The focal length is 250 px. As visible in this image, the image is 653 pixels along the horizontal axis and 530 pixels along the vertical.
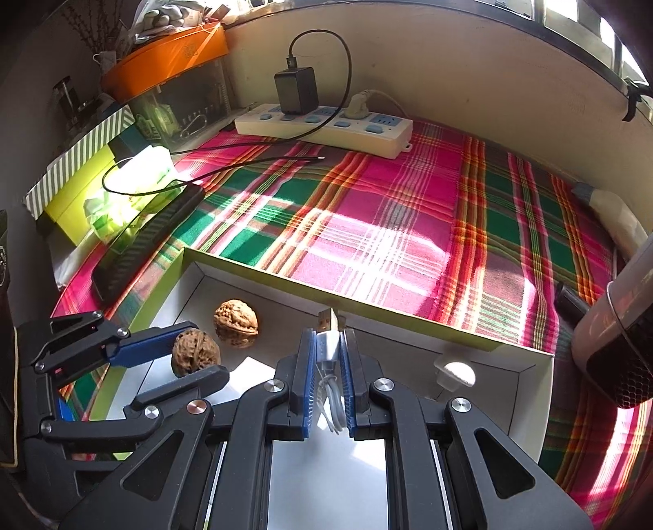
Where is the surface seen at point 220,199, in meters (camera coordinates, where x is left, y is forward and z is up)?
(0.110, 0.242, 0.078)

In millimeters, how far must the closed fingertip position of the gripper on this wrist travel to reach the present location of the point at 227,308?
62

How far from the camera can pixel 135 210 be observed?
0.237 metres

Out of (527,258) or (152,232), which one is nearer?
(527,258)

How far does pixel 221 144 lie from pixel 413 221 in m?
0.314

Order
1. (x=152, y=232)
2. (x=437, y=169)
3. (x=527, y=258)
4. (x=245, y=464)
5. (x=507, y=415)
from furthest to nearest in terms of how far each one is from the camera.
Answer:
(x=437, y=169) > (x=152, y=232) > (x=527, y=258) > (x=507, y=415) > (x=245, y=464)

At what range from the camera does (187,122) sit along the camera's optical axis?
353mm

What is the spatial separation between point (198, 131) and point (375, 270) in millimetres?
439

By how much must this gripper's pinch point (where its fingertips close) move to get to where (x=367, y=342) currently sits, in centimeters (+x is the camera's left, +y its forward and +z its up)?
(-2.4, 1.3, -0.4)

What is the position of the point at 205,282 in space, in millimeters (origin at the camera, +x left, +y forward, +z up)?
(92, 180, -7)

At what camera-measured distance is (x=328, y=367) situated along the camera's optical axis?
0.371 ft

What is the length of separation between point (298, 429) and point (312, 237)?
0.494 feet

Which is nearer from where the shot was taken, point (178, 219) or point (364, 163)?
point (178, 219)

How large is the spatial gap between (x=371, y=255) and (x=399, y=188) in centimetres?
8.7

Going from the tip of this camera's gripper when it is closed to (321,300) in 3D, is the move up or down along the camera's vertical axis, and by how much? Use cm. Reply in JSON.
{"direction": "up", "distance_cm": 2.2}

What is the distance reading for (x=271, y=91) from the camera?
0.382 m

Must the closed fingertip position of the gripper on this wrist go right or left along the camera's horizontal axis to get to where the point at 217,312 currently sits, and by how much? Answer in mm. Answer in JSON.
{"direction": "left", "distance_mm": 66}

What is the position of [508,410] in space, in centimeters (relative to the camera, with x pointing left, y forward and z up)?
(-11.1, 10.4, -8.3)

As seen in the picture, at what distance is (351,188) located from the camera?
0.224m

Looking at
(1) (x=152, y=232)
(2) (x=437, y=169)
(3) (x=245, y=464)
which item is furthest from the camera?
(2) (x=437, y=169)

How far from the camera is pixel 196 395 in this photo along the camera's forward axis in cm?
10.1

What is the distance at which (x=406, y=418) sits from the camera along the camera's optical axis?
0.062 metres

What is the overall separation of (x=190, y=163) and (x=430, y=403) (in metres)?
0.389

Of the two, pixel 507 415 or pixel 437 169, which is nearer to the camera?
pixel 507 415

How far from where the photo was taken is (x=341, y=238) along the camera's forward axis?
0.192 metres

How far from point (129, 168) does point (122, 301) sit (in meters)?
0.172

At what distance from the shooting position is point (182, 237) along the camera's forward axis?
216 mm
